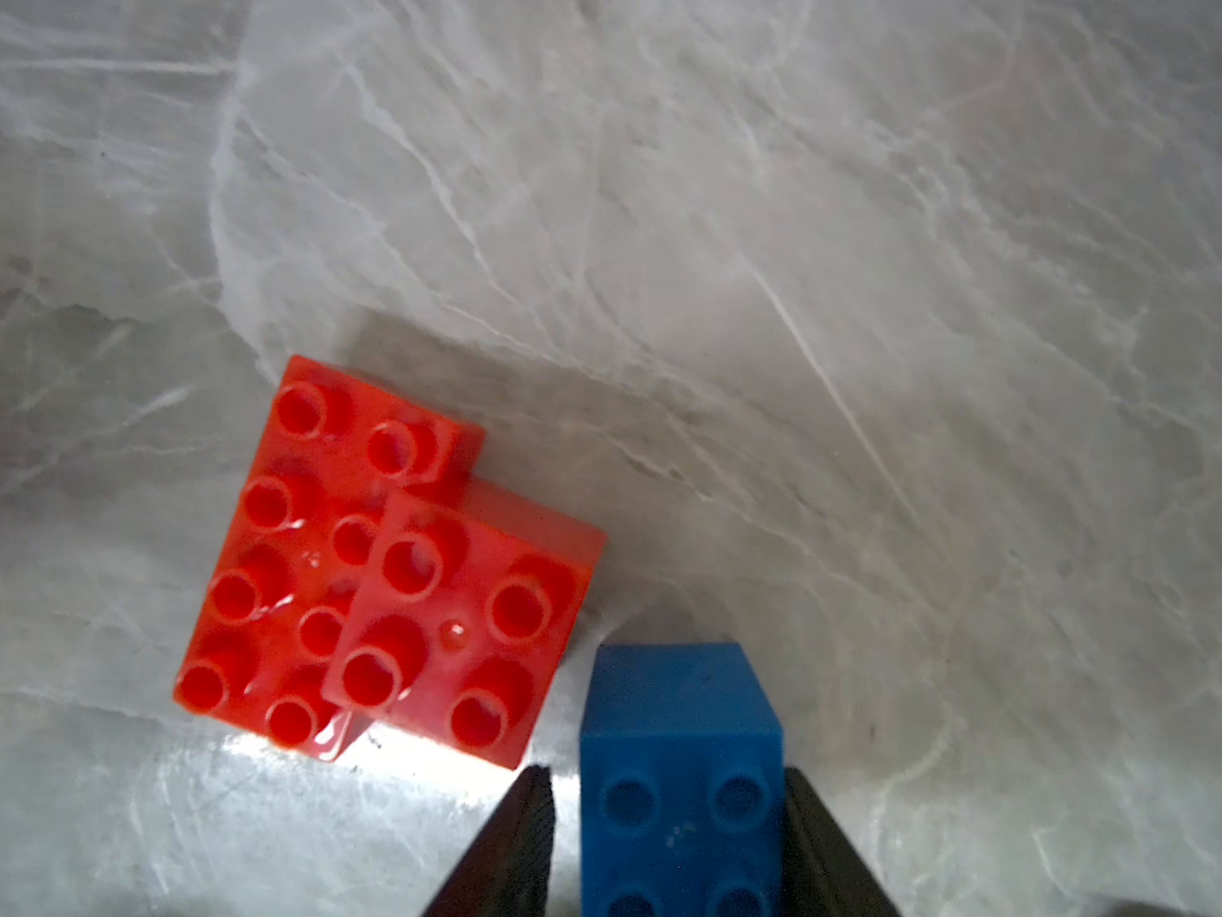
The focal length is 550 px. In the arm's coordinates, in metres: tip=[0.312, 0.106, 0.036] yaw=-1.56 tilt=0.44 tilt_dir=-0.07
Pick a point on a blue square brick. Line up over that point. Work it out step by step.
Blue square brick: at (679, 810)
Where the gripper would land: (662, 799)
Gap right in the image ≈ 0.002 m
Gap up in the image ≈ 0.006 m (measured parallel to the ground, though from here the point appears below the landing spot)
Image right, in the arm's axes = (cos(yaw), sin(yaw)) = (cos(-1.56), sin(-1.56)) = (0.011, -1.000)
Image up, in the arm's axes = (-sin(yaw), cos(yaw)) = (1.000, 0.011)
Move = gap right × image right + gap up × image up = 0.002 × (0.011, -1.000) + 0.006 × (1.000, 0.011) = (0.006, -0.002) m
Goal = tip + move = (0.312, 0.106) + (0.006, -0.002) = (0.318, 0.104) m
Distance to move = √(0.006² + (-0.002)²) = 0.006 m
Lined up to begin with (within 0.02 m)? 0.006 < 0.02, so yes
